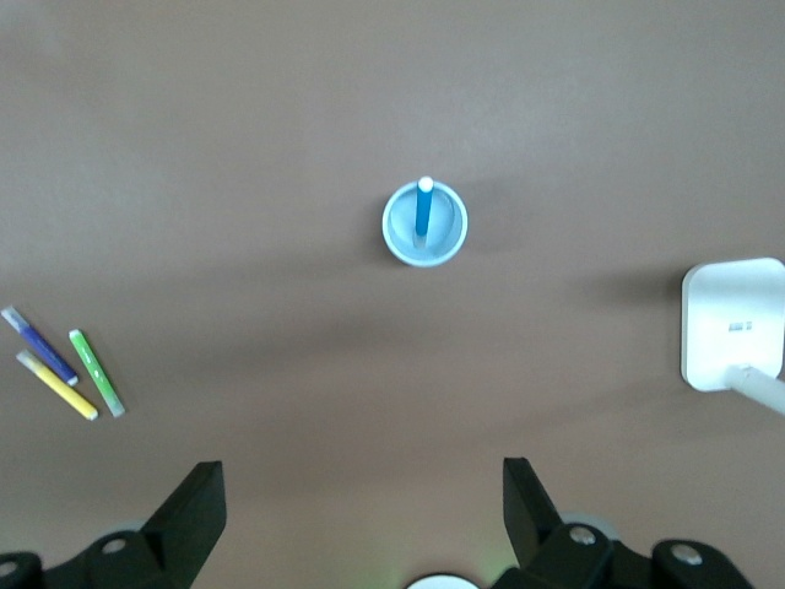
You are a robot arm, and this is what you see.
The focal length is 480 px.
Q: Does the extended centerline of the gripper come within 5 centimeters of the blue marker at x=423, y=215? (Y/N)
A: N
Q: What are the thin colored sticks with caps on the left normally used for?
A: They look like markers, which are normally used for drawing, coloring or writing.
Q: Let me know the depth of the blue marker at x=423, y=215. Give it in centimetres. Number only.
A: 52.9
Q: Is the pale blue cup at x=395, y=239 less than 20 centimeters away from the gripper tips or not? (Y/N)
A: N
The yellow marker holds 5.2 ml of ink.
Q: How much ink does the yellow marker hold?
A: The yellow marker holds 5.2 ml of ink.
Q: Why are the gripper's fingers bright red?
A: The gripper's fingers are not red; they are black.
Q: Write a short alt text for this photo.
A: A robot gripper's view of a plain tabletop with some markers, a round cup and a white device on it.
